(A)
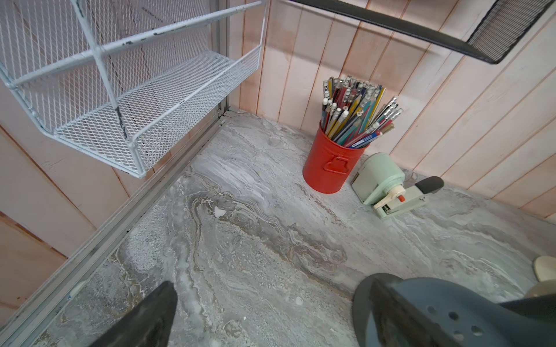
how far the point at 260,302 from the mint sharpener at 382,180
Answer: around 10.6 inches
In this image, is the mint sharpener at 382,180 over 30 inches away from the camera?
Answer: nope
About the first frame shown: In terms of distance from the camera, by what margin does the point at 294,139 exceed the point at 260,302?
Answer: around 9.1 inches
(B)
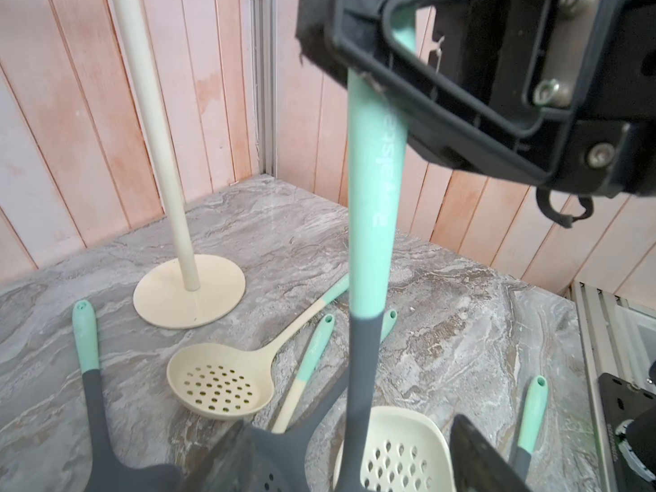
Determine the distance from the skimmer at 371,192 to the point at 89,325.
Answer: around 16.0 inches
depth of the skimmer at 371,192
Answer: around 3.5 inches
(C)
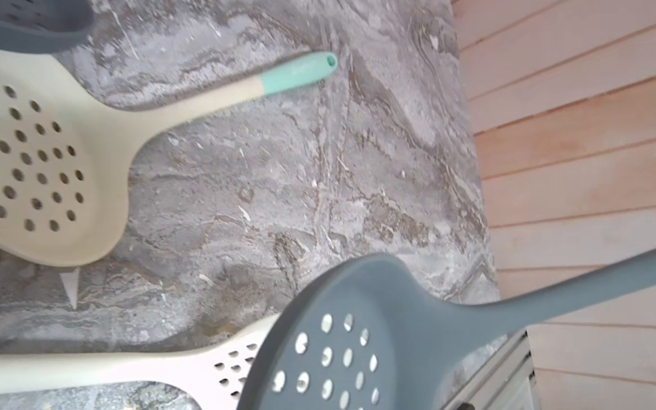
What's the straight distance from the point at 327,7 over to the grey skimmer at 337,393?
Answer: around 13.1 inches
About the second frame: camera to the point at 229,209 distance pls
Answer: around 23.8 inches
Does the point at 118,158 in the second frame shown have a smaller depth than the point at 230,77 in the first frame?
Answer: nope
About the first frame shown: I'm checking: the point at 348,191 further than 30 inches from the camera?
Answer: nope
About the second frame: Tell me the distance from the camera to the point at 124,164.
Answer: around 20.6 inches
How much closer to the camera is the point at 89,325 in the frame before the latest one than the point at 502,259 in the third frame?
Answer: 11.1 inches
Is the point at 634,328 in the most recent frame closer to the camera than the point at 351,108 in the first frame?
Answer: nope
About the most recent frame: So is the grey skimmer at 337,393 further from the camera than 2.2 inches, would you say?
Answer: yep
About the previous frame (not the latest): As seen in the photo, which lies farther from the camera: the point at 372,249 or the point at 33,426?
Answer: the point at 33,426
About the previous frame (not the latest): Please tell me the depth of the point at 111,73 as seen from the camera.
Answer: around 18.6 inches
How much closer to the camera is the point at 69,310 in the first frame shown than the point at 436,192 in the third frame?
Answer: 10.2 inches
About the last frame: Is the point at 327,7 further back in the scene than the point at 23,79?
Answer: yep
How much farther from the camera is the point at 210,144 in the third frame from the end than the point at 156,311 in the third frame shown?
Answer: 9.1 inches
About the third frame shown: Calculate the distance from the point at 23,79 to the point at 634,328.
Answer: around 27.5 inches
